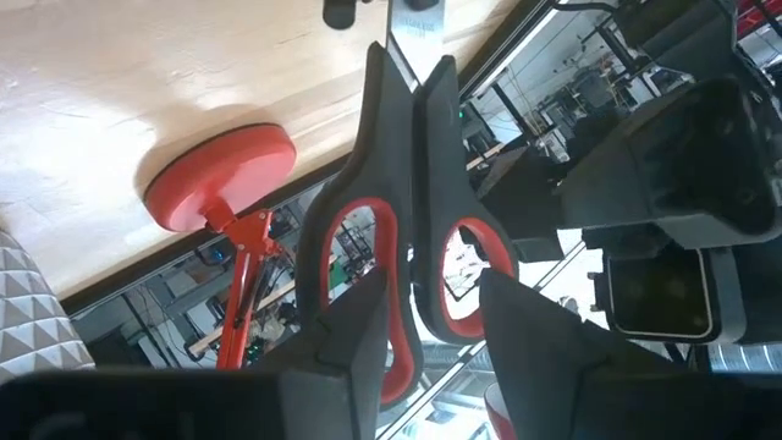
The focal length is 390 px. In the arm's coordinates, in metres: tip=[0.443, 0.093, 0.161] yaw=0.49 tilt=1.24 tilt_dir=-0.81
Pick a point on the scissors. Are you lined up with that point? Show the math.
Scissors: at (397, 209)
Where the gripper would land, going straight down: (427, 286)
Error right in the picture ~ 0.006 m (measured parallel to the ground, though from here the point appears left of the landing spot)
Error up in the picture ~ -0.002 m
Picture right, in the arm's axes = (cos(yaw), sin(yaw)) = (cos(0.49), sin(0.49)) = (0.882, 0.471)
Picture up, in the arm's axes = (-sin(yaw), cos(yaw)) = (-0.471, 0.882)
Move = error right * picture right + error up * picture up = 0.006 * (0.882, 0.471) + (-0.002) * (-0.471, 0.882) = (0.006, 0.001) m
Goal = tip + move = (0.443, 0.093) + (0.006, 0.001) = (0.449, 0.094) m
Length of the move = sqrt(0.006**2 + 0.001**2) = 0.006 m
Lined up (within 0.02 m)? 0.006 < 0.02, so yes
